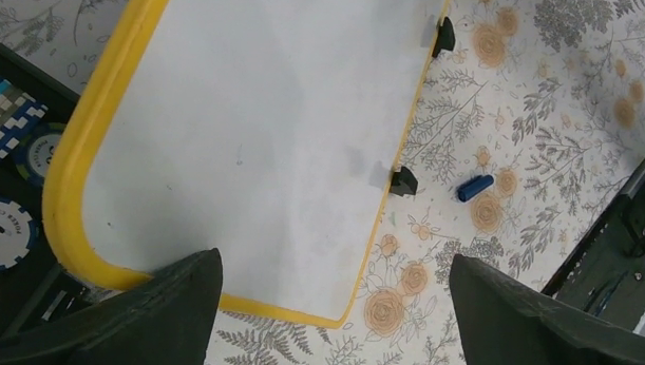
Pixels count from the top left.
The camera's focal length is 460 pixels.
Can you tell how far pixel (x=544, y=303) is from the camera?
~3.8 inches
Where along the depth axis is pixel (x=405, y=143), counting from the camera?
~16.2 inches
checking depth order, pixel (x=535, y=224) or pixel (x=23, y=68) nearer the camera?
pixel (x=23, y=68)
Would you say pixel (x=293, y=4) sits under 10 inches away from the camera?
yes
